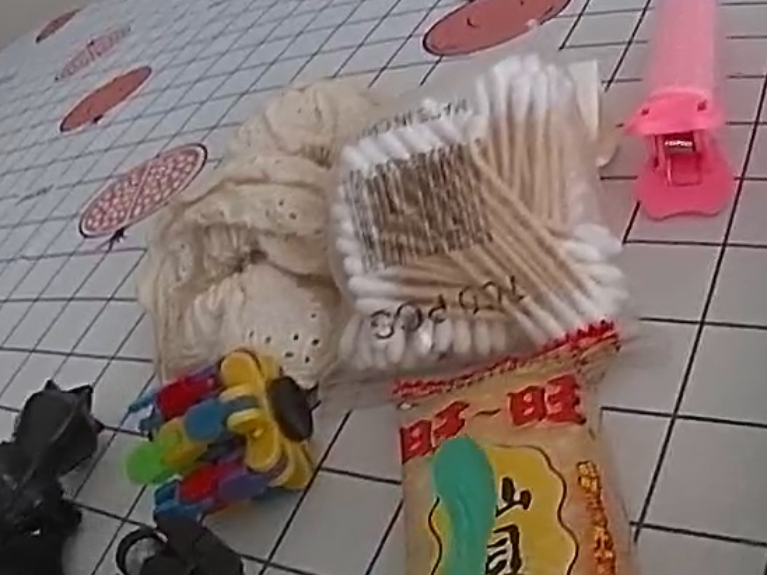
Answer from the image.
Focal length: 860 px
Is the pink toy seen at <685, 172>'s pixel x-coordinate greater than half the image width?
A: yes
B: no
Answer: A
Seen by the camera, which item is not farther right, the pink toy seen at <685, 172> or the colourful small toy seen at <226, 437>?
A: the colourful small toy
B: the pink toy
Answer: A
